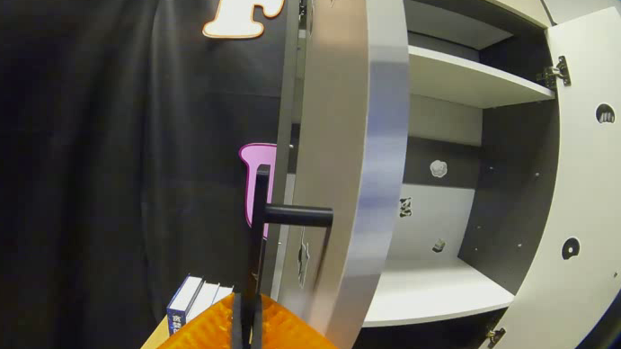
Query: Checking: how far is the spot at pixel <191, 79> from my camera right now?
Result: Around 26.8 inches.
Query: Checking: how far is the spot at pixel <444, 158> from my camera right now?
Result: Around 25.4 inches.
Query: Checking: how far is the spot at pixel <235, 129> from my camera right now?
Result: Around 27.7 inches.
Query: Checking: how far is the spot at pixel <45, 71> from my camera right now?
Result: Around 11.2 inches.
Query: Checking: how far is the spot at pixel <122, 183> from my camera right now?
Result: Around 23.8 inches.
Query: Checking: how far is the spot at pixel <139, 251> from my camera right now?
Result: Around 27.1 inches.
